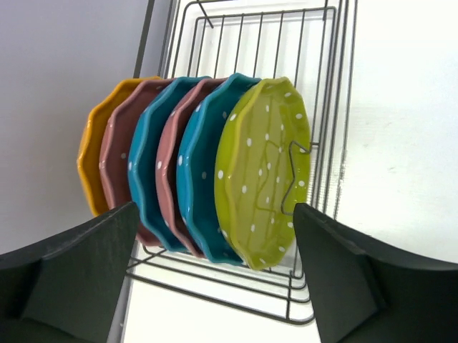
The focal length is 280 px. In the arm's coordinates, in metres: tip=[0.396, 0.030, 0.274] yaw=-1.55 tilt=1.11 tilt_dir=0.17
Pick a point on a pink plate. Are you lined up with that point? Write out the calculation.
Pink plate: at (175, 125)
Spot straight below the gripper: (259, 220)
Error right in the image ≈ -0.054 m
Error up in the image ≈ 0.074 m
Image right, in the arm's axes = (cos(yaw), sin(yaw)) = (cos(-1.55), sin(-1.55)) = (0.021, -1.000)
Image up, in the arm's axes = (-sin(yaw), cos(yaw)) = (1.000, 0.021)
Move = error right × image right + error up × image up = -0.054 × (0.021, -1.000) + 0.074 × (1.000, 0.021) = (0.073, 0.056) m
New position = tip + move = (0.396, 0.030) + (0.073, 0.056) = (0.469, 0.086) m
Length of the move = √(0.073² + 0.056²) = 0.092 m
Lined up (within 0.02 m)? 0.092 ≥ 0.02, so no
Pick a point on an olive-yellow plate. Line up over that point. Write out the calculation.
Olive-yellow plate: at (253, 171)
Spot straight below the gripper: (259, 220)
Error right in the image ≈ 0.000 m
Error up in the image ≈ 0.044 m
Image right, in the arm's axes = (cos(yaw), sin(yaw)) = (cos(-1.55), sin(-1.55)) = (0.021, -1.000)
Image up, in the arm's axes = (-sin(yaw), cos(yaw)) = (1.000, 0.021)
Move = error right × image right + error up × image up = 0.000 × (0.021, -1.000) + 0.044 × (1.000, 0.021) = (0.044, 0.001) m
New position = tip + move = (0.396, 0.030) + (0.044, 0.001) = (0.440, 0.031) m
Length of the move = √(0.044² + 0.001²) = 0.044 m
Lined up already (within 0.02 m)? 0.044 ≥ 0.02, so no
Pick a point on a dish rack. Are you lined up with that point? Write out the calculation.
Dish rack: at (301, 41)
Spot straight below the gripper: (259, 220)
Error right in the image ≈ 0.051 m
Error up in the image ≈ 0.263 m
Image right, in the arm's axes = (cos(yaw), sin(yaw)) = (cos(-1.55), sin(-1.55)) = (0.021, -1.000)
Image up, in the arm's axes = (-sin(yaw), cos(yaw)) = (1.000, 0.021)
Move = error right × image right + error up × image up = 0.051 × (0.021, -1.000) + 0.263 × (1.000, 0.021) = (0.264, -0.045) m
New position = tip + move = (0.396, 0.030) + (0.264, -0.045) = (0.660, -0.015) m
Length of the move = √(0.264² + (-0.045)²) = 0.268 m
Lined up (within 0.02 m)? 0.268 ≥ 0.02, so no
